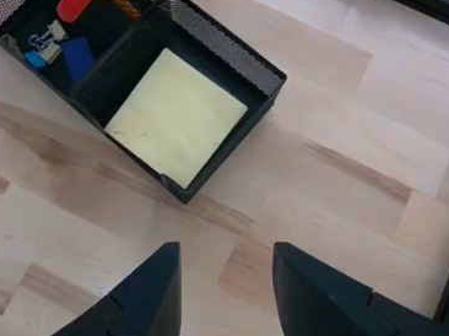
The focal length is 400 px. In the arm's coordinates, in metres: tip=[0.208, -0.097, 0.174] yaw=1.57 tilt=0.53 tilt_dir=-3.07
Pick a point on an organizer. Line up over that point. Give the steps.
Organizer: pixel (212, 38)
Where the gripper would land: (222, 258)
Offset right in the image ≈ -0.007 m
Offset up in the image ≈ 0.156 m
Image right, in the arm's axes = (cos(yaw), sin(yaw)) = (cos(1.57), sin(1.57)) = (0.001, 1.000)
Image up, in the arm's axes = (-sin(yaw), cos(yaw)) = (-1.000, 0.001)
Move = offset right × image right + offset up × image up = -0.007 × (0.001, 1.000) + 0.156 × (-1.000, 0.001) = (-0.156, -0.007) m
New position = tip + move = (0.208, -0.097) + (-0.156, -0.007) = (0.052, -0.104) m
Length of the move = √((-0.156)² + (-0.007)²) = 0.156 m
Lined up before the move (within 0.02 m)? 0.156 ≥ 0.02, so no
